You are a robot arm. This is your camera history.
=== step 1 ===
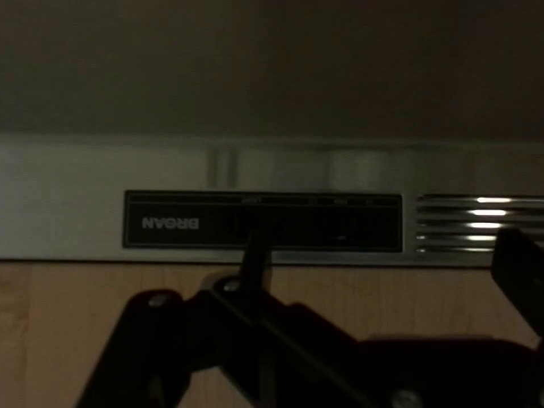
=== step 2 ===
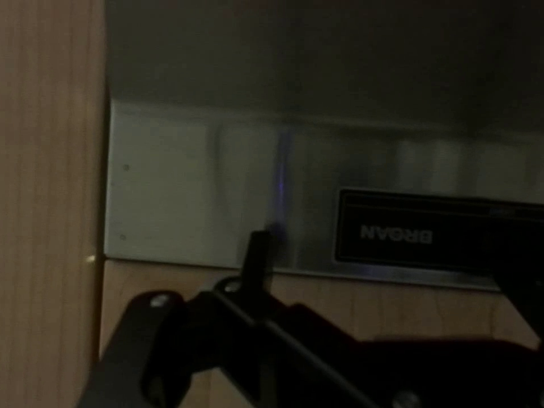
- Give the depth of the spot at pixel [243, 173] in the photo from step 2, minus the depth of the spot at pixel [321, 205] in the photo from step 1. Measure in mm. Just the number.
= -42
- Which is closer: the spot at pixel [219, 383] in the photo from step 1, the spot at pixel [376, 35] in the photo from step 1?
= spot at pixel [376, 35] in the photo from step 1
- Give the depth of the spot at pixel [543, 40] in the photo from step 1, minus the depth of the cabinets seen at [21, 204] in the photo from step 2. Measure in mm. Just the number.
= -33
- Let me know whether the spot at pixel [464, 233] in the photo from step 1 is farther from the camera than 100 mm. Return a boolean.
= True
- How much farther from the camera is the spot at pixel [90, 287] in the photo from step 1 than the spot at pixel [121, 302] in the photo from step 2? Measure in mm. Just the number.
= 43
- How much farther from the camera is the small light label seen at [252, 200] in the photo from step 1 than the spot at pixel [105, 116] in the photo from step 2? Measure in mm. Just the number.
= 38
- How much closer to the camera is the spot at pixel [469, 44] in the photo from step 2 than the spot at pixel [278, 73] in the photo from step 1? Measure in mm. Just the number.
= 54
